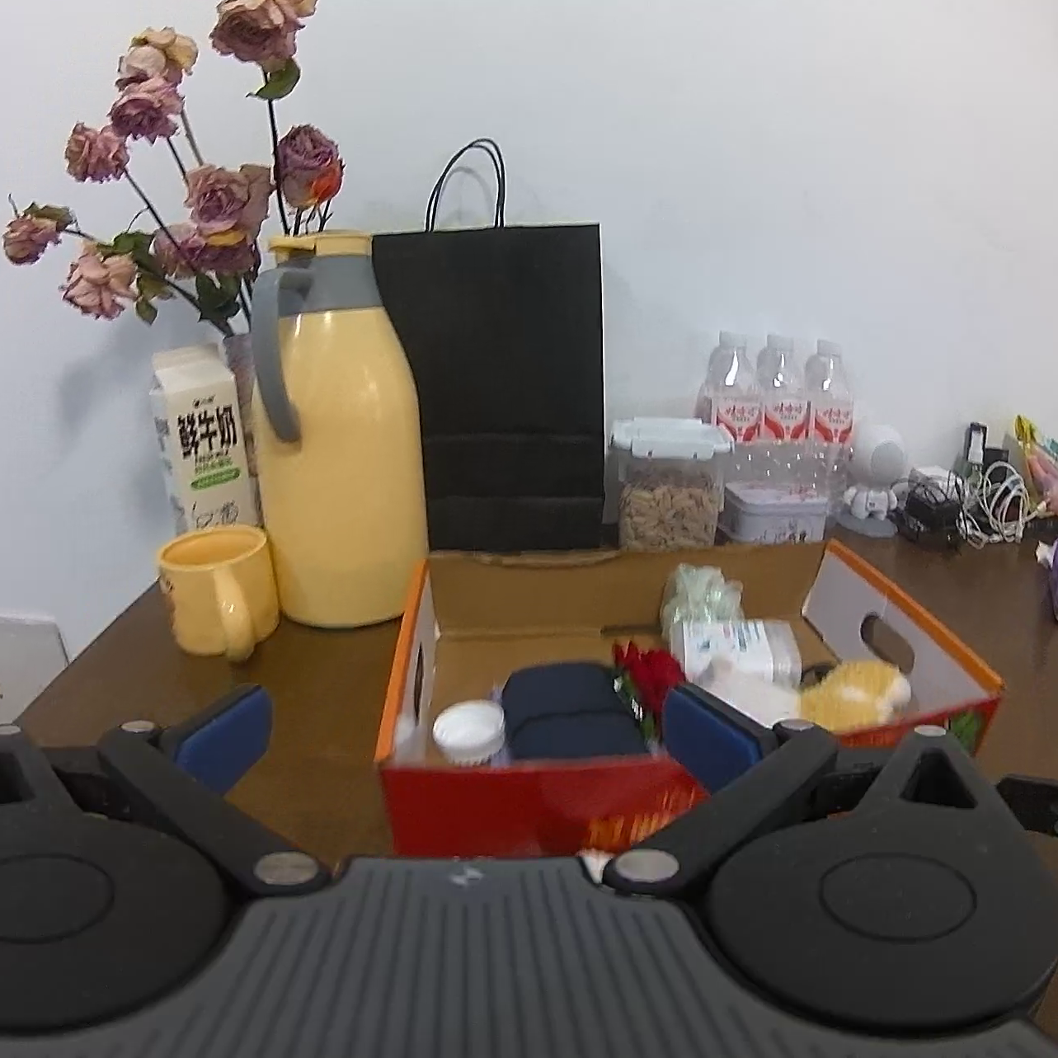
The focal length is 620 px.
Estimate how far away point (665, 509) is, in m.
0.579
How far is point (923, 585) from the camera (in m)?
0.505
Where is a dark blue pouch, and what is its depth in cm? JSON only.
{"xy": [568, 712], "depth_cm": 32.4}
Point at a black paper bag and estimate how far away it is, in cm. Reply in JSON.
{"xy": [506, 374], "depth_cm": 57.0}
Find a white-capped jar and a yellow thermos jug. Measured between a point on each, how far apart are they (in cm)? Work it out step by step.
White-capped jar: at (469, 729), depth ~ 33.2 cm
Yellow thermos jug: at (341, 449), depth ~ 45.4 cm
Gap across the image ~ 19.8 cm
Depth gap = 45.4 - 33.2 = 12.2 cm
Total distance = sqrt(gap across the image**2 + depth gap**2) = sqrt(19.8**2 + 12.2**2) = 23.3 cm
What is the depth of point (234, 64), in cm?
54.8
